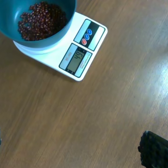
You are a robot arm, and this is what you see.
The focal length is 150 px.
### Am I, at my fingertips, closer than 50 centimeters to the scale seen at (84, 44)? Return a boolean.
true

